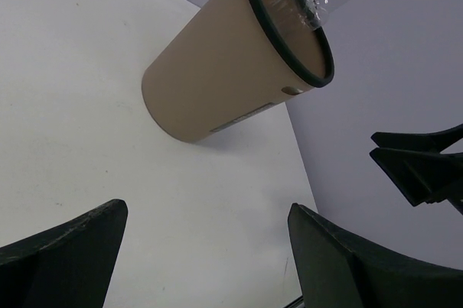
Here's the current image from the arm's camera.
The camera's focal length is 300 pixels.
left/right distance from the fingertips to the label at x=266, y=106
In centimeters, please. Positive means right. 7.3
